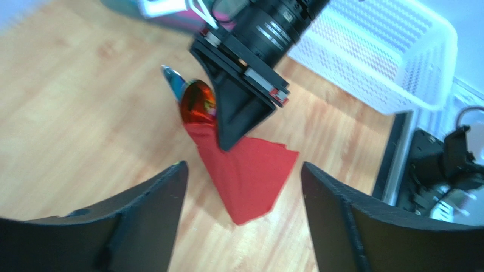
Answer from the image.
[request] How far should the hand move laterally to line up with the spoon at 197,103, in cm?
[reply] 5.3 centimetres to the left
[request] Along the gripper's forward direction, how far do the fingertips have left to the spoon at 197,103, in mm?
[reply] 122 millimetres
